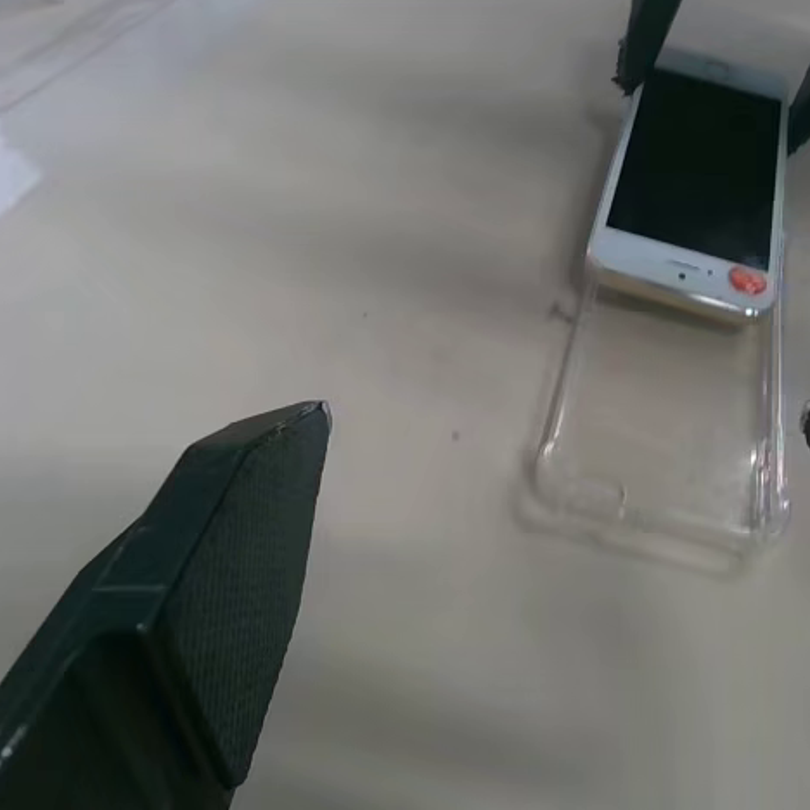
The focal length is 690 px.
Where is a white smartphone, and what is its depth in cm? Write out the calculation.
Location: (686, 234)
Opposite edges: (614, 159), (780, 206)
Size in the image = sqrt((780 - 614)^2 + (206 - 159)^2) = 173 px
Physical size: about 5.4 cm
Distance from the camera = focal length * physical size / size in the image = 690 * 5.4 / 173 = 21.5 cm
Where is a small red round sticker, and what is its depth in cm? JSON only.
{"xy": [752, 282], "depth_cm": 19.5}
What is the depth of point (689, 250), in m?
0.199
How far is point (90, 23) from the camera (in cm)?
26.3
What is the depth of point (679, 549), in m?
0.154
